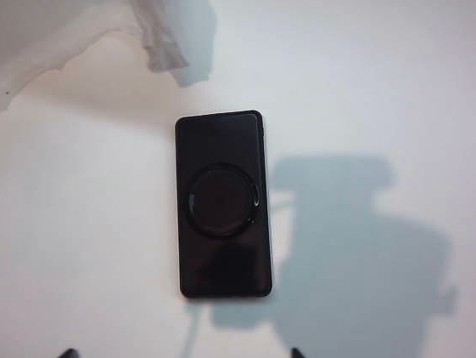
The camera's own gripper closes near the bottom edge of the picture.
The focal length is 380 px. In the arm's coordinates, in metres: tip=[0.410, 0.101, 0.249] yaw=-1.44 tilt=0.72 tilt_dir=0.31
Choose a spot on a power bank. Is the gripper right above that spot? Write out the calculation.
Power bank: pixel (223, 205)
Going straight down, the gripper lands at: (250, 295)
Gap right in the image ≈ -0.020 m
Gap up in the image ≈ 0.065 m
Image right, in the arm's axes = (cos(yaw), sin(yaw)) = (cos(-1.44), sin(-1.44)) = (0.130, -0.991)
Image up, in the arm's axes = (-sin(yaw), cos(yaw)) = (0.991, 0.130)
Move = gap right × image right + gap up × image up = -0.020 × (0.130, -0.991) + 0.065 × (0.991, 0.130) = (0.062, 0.028) m
Goal = tip + move = (0.410, 0.101) + (0.062, 0.028) = (0.472, 0.129) m
Length of the move = √(0.062² + 0.028²) = 0.068 m
Lined up (within 0.02 m)? 0.068 ≥ 0.02, so no
